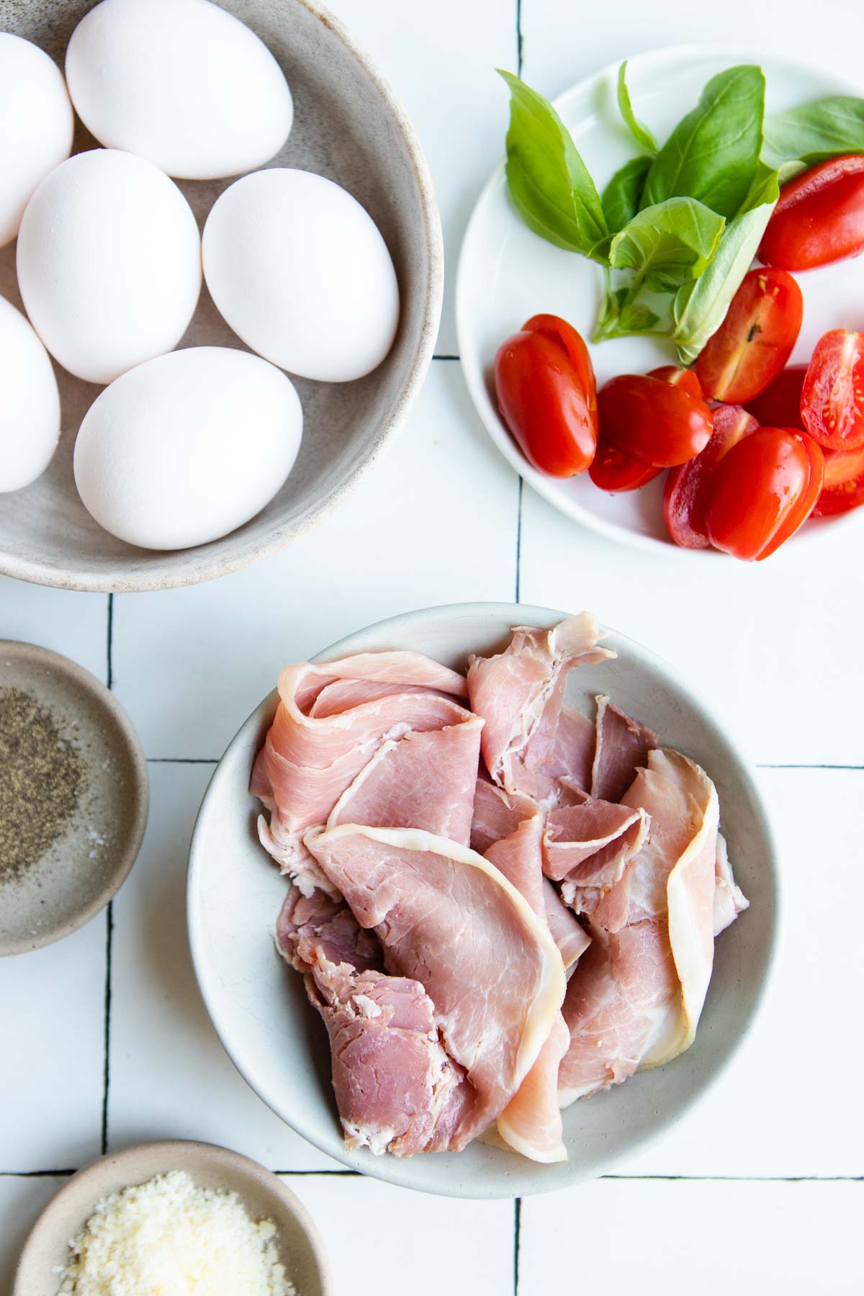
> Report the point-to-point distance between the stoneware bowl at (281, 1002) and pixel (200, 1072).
about 0.050 m
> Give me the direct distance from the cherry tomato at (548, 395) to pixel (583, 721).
about 0.085 m
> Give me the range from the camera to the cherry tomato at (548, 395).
about 0.387 m
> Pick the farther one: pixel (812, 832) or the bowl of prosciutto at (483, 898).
pixel (812, 832)
